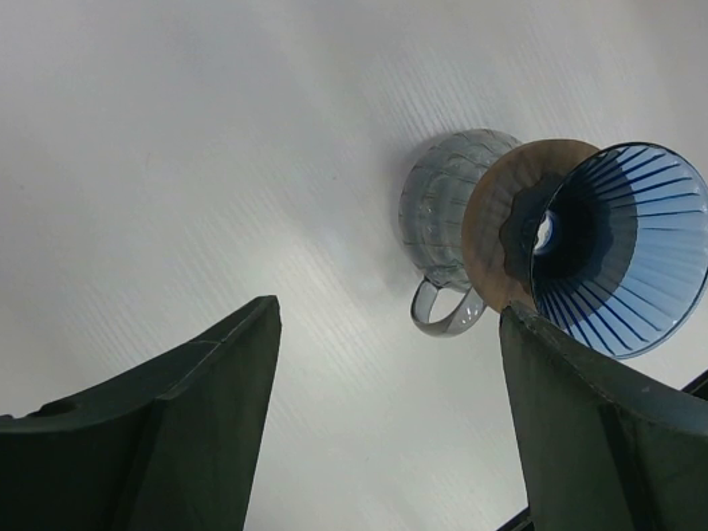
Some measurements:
Which one is deeper in the image, the surface at <541, 409> or the surface at <331, 109>?
The surface at <331, 109>.

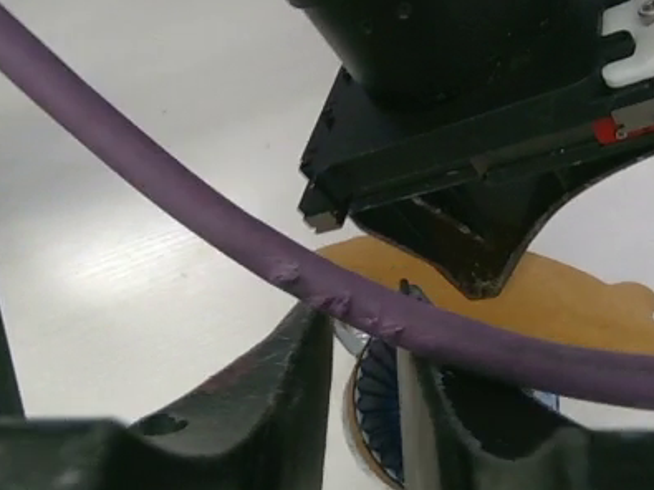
Which one is deeper in the image, the surface at <524, 376> or the surface at <548, 168>?
The surface at <548, 168>.

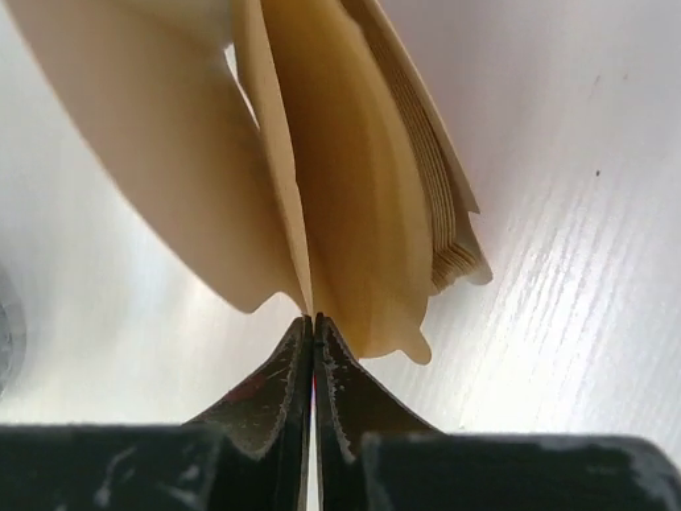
Which one is deeper in the image, the surface at <643, 134> or the surface at <461, 340>?
The surface at <461, 340>.

